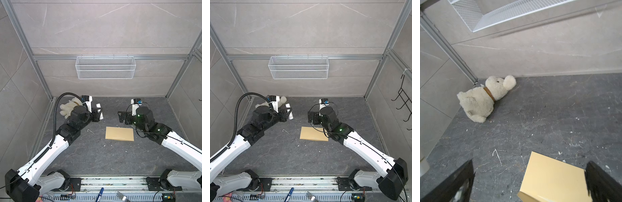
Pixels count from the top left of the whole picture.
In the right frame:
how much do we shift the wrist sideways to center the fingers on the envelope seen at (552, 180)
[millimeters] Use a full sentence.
The side-to-side move that centers the gripper on the envelope seen at (552, 180) is 65 millimeters right.
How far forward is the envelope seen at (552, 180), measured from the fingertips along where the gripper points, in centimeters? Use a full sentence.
Counting only the direction the gripper points, the envelope seen at (552, 180) is ahead of the jaw tips by 13.0 centimeters.
